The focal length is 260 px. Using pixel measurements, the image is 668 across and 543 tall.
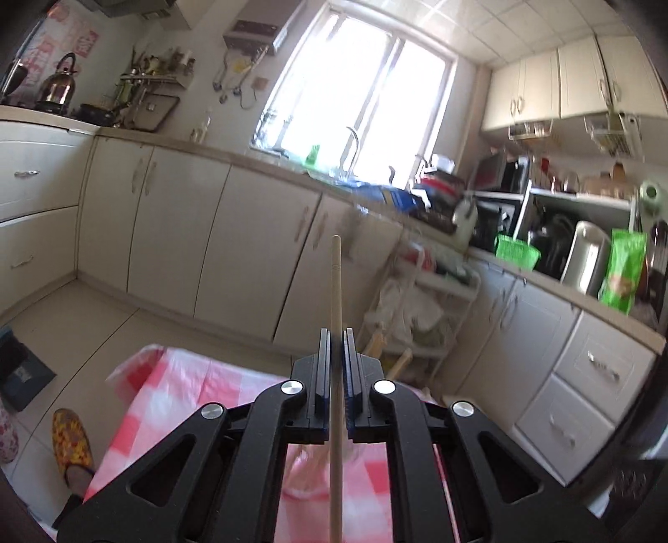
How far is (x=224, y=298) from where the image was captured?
1.00 metres

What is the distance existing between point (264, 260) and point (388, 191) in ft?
2.03

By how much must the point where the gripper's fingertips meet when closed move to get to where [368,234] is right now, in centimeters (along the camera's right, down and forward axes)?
(12.3, -16.4, 75.1)

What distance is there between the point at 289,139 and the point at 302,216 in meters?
0.78

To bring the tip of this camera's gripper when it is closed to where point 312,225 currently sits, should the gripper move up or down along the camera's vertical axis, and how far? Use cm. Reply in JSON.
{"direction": "up", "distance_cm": 21.1}

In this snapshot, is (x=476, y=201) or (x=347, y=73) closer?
(x=476, y=201)

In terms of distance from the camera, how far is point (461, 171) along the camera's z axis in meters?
1.49

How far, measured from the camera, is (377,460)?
0.900ft

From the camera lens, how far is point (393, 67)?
4.523ft

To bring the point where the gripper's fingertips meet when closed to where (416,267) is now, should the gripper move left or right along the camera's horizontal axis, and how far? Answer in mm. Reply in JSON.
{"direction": "right", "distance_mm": 282}

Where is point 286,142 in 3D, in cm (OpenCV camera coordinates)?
(-28.1, -79.7, 142.7)

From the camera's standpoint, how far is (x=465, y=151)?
1460mm

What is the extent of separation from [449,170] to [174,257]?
152.6cm

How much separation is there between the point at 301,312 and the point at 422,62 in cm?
197.6

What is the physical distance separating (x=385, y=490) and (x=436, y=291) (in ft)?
2.63

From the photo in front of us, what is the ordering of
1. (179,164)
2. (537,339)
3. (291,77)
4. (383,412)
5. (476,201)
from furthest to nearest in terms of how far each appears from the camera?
(291,77) → (476,201) → (179,164) → (537,339) → (383,412)

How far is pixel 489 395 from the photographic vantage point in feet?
2.50

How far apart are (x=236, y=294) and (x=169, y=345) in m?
0.36

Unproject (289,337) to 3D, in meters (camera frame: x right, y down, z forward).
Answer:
(-0.186, 0.286, 1.097)

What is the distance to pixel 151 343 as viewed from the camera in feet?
2.69

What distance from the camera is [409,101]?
147.3cm

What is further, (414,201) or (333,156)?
(333,156)

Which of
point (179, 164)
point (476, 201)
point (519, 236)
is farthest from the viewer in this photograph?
point (476, 201)

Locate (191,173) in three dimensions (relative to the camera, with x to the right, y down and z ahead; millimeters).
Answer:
(-543, -376, 832)

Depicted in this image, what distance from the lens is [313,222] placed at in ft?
3.18

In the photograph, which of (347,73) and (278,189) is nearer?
(278,189)

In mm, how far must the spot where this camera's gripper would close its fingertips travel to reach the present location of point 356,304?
938
